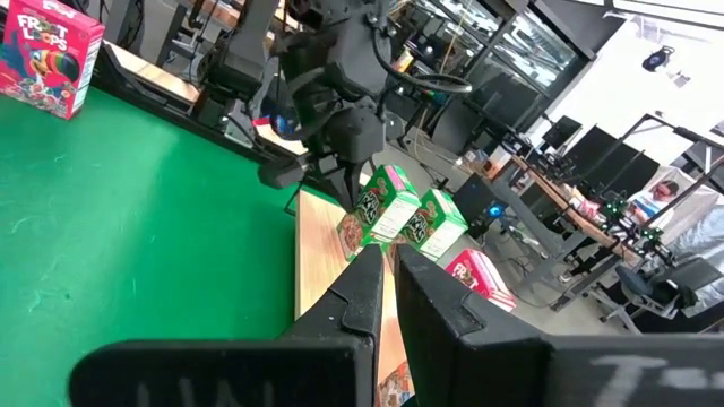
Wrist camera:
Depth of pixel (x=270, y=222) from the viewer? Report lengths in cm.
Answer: 54 cm.
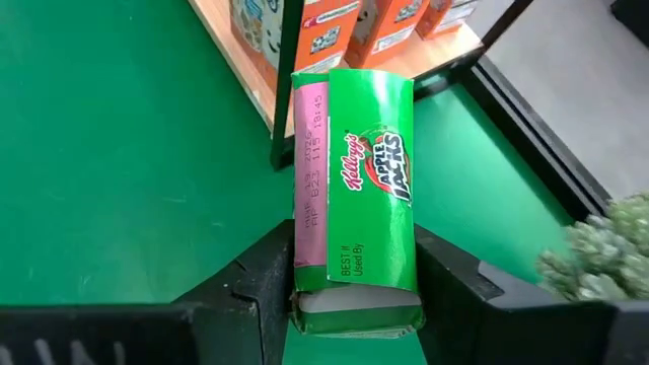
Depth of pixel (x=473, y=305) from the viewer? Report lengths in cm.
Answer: 6 cm.
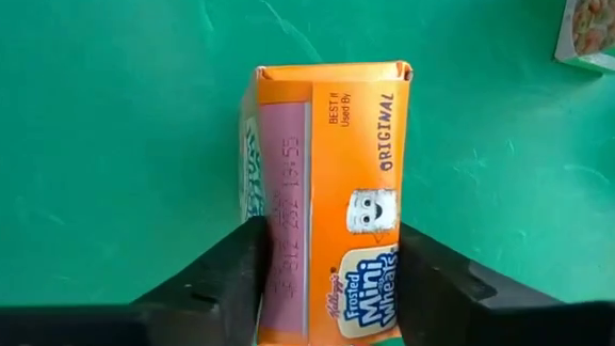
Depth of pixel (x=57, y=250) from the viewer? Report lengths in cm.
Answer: 19 cm.
